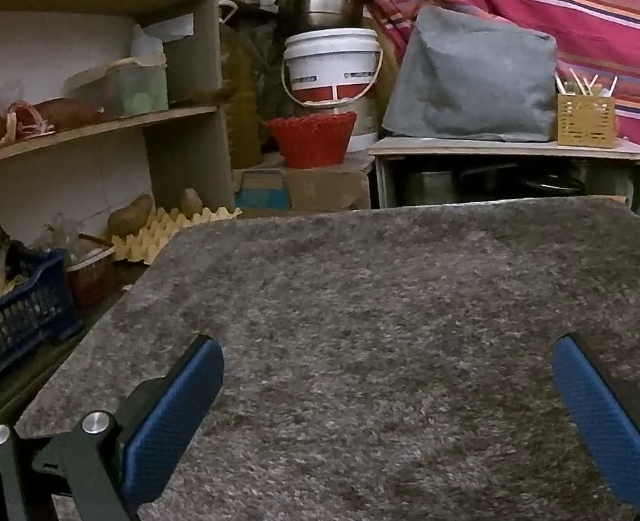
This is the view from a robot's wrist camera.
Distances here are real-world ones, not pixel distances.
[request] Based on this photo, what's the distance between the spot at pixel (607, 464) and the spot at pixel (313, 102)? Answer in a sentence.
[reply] The distance of the spot at pixel (607, 464) from the spot at pixel (313, 102) is about 1.174 metres.
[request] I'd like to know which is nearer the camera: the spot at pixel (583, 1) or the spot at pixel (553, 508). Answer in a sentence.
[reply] Between the spot at pixel (583, 1) and the spot at pixel (553, 508), the one that comes first in depth is the spot at pixel (553, 508).
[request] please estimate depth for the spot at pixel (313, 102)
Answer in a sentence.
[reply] The spot at pixel (313, 102) appears at a camera distance of 1.118 metres.
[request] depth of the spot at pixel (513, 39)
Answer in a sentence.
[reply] The scene depth at the spot at pixel (513, 39) is 0.830 metres.
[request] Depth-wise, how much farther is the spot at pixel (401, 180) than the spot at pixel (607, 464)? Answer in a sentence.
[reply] The additional distance from the camera to the spot at pixel (401, 180), beyond the spot at pixel (607, 464), is 1.022 metres.
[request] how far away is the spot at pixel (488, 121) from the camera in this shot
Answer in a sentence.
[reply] From the viewpoint of this photo, the spot at pixel (488, 121) is 0.937 metres away.
